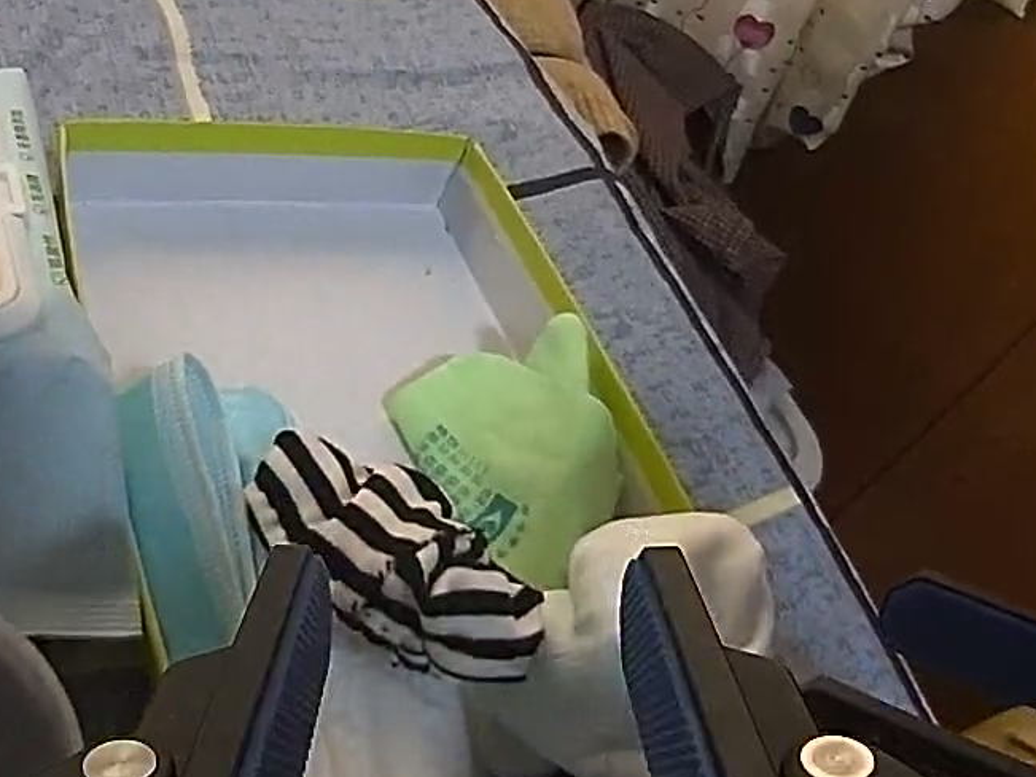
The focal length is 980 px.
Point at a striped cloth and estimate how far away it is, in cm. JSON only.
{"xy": [414, 583], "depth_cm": 19.4}
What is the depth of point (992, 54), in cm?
86.8
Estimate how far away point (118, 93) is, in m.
0.35
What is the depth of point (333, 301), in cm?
32.2
